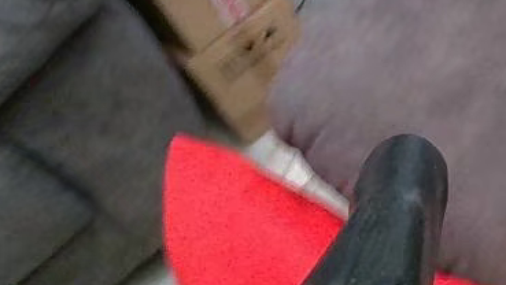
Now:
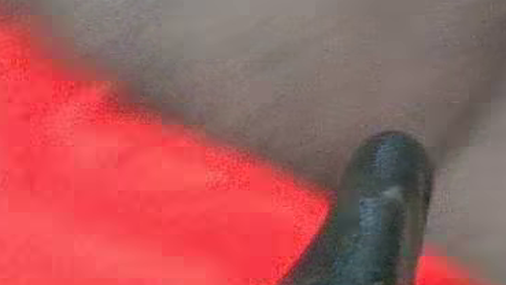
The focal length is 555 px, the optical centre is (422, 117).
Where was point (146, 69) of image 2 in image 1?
[465, 229]
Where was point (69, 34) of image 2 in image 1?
hidden
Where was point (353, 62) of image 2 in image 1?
out of view
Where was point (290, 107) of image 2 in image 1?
out of view
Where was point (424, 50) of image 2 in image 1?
out of view
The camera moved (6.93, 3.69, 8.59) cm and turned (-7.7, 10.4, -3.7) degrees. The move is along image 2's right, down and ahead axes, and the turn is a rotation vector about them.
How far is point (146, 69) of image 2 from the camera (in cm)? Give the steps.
Match in image 1: (465, 229)
Lens distortion: small
Without the rotation = (465, 229) rotated by (7.7, -10.4, 3.7) degrees = (359, 152)
Disparity in x = 359 − 146 = 213 px
Pixels from centre = 359 − 422 = -63 px
Depth = (focal length × move right − pixels from centre × move ahead) ÷ disparity = (555 × 6.93 − (-63) × 8.59) ÷ 213 = (3846.15 − (-541.17)) ÷ 213 = 4387.32 ÷ 213 = 20.6 cm
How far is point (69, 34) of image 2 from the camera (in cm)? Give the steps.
Match in image 1: hidden, so can't triangulate
Estimated depth ≈ 21.1 cm
